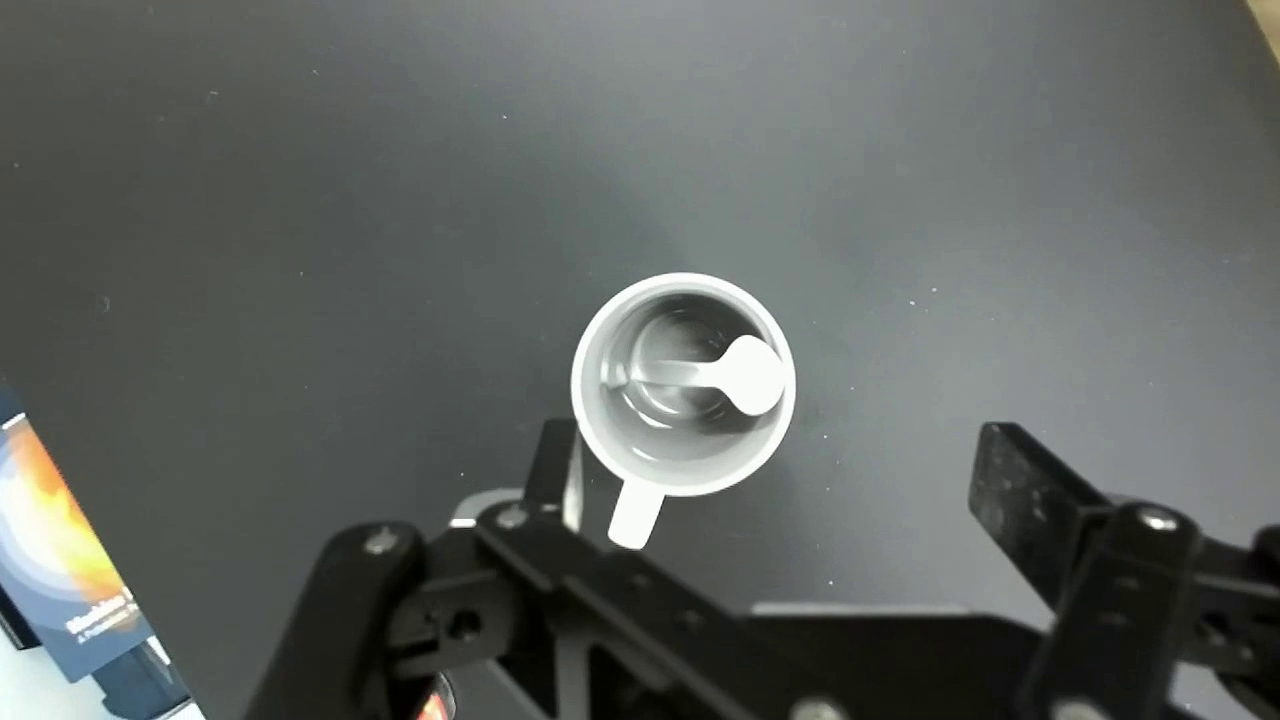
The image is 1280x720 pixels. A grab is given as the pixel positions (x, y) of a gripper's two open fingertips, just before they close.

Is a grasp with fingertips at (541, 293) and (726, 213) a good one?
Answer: No

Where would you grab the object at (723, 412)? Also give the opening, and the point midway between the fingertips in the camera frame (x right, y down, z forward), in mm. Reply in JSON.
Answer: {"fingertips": [[568, 391], [744, 269]], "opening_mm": 89, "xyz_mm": [5, -13, 306]}

